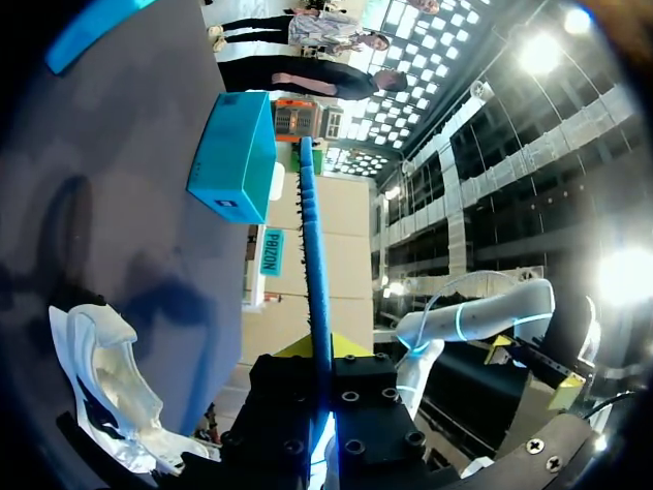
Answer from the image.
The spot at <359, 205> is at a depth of 281.1 centimeters.
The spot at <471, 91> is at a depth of 356.7 centimeters.
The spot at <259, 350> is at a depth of 203.6 centimeters.
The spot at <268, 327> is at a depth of 214.1 centimeters.
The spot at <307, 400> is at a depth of 6.9 centimeters.
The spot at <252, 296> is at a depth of 172.2 centimeters.
